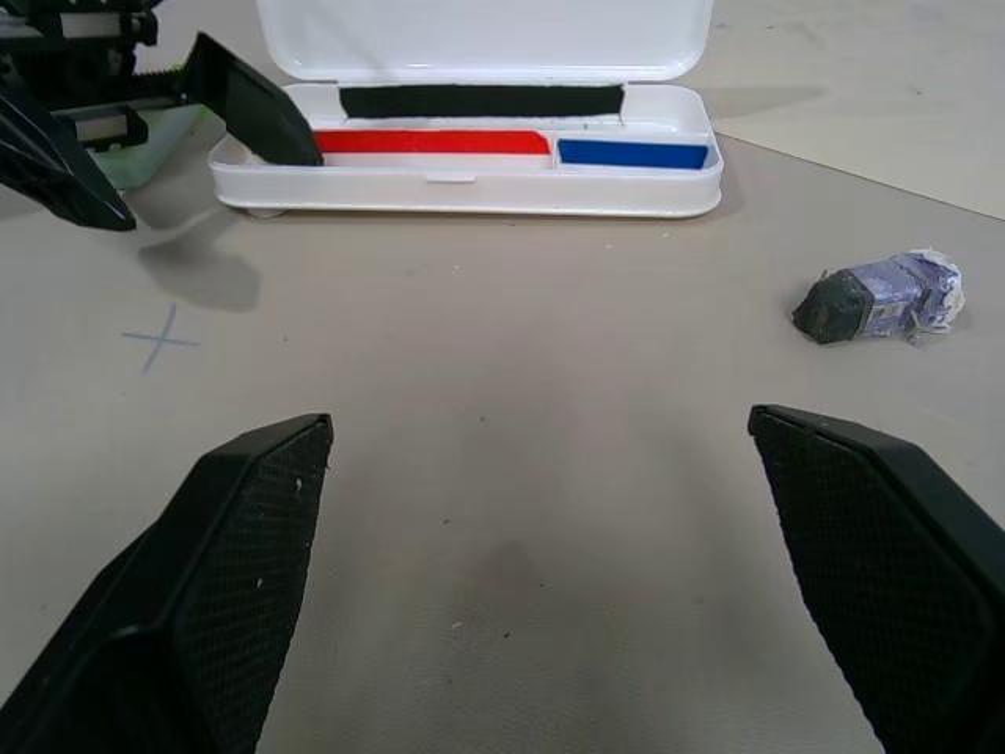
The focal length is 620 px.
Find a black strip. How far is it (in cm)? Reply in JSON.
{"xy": [382, 101], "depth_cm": 27.5}
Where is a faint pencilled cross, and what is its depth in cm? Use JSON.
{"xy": [162, 338], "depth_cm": 19.3}
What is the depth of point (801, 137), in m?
0.29
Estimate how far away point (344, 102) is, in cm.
27.6
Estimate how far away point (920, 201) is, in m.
0.24
